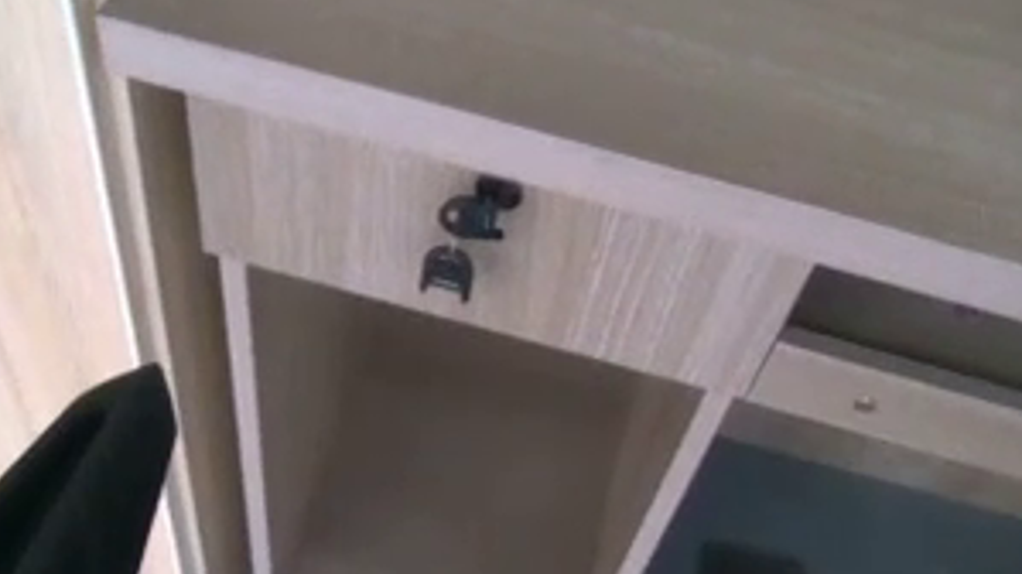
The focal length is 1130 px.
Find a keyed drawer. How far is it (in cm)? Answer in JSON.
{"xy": [610, 285], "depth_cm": 53.8}
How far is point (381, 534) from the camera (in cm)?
100.9
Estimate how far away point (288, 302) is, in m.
0.727
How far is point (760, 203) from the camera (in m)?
0.461
